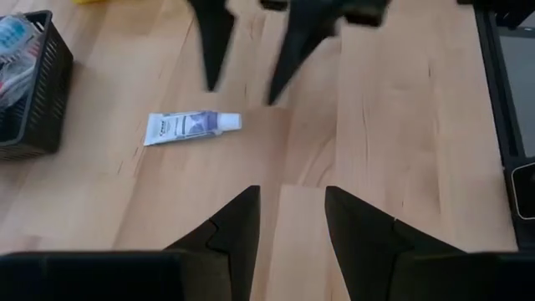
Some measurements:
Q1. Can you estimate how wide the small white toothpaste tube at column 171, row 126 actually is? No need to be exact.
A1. 1in

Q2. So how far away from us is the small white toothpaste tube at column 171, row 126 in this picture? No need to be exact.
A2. 10in

